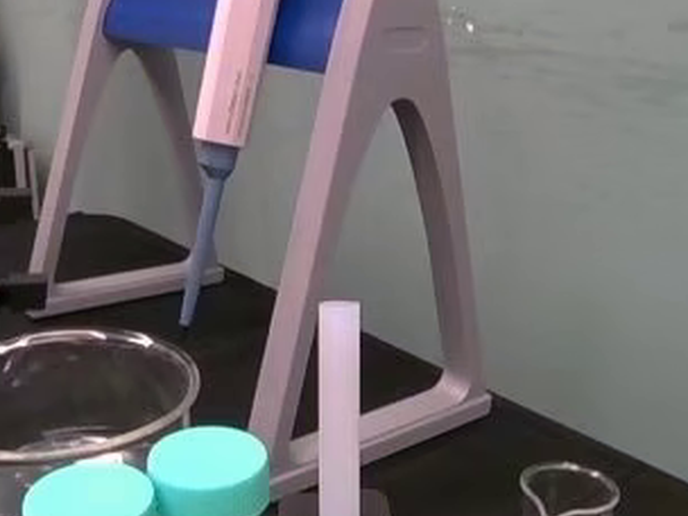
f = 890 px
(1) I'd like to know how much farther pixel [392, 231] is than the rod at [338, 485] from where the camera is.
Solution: 82.7 centimetres.
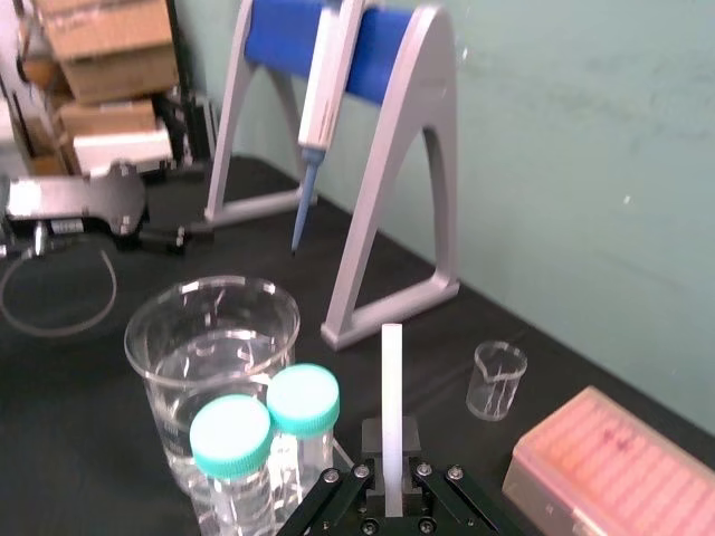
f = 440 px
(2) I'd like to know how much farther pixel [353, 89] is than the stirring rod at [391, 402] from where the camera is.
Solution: 21.6 centimetres.
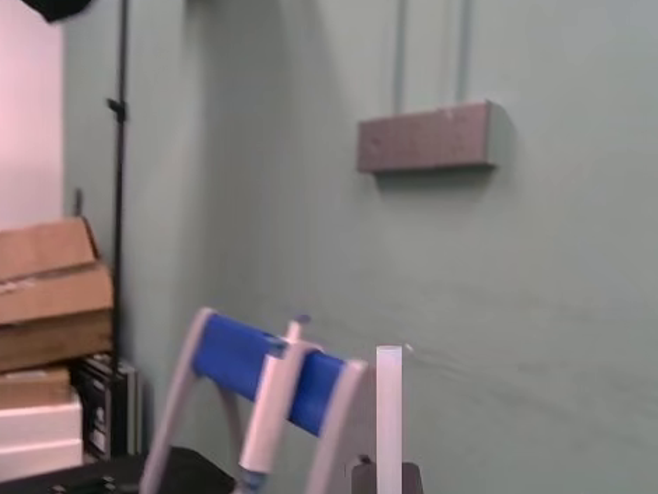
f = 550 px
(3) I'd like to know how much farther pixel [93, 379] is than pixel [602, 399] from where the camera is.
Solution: 108.8 centimetres.
